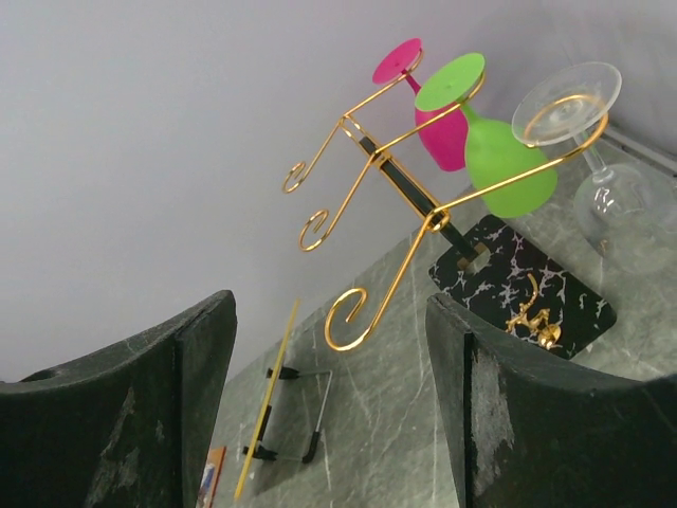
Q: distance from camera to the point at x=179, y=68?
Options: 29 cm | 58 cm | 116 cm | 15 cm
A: 58 cm
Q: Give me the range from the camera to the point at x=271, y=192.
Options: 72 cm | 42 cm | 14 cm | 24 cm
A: 72 cm
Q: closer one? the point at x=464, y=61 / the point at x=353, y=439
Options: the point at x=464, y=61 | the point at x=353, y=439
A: the point at x=464, y=61
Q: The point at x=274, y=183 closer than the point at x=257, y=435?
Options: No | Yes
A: No
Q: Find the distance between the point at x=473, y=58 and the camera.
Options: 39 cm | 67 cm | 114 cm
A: 39 cm
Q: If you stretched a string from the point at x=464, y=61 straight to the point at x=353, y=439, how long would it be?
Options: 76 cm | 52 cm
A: 52 cm
